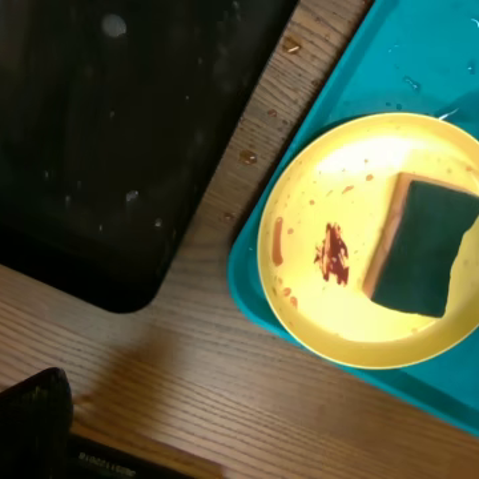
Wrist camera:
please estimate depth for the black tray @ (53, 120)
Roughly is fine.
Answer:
285 millimetres
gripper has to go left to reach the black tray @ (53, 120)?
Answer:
Yes
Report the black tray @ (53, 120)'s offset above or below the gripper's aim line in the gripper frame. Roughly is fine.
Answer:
Up 19 millimetres
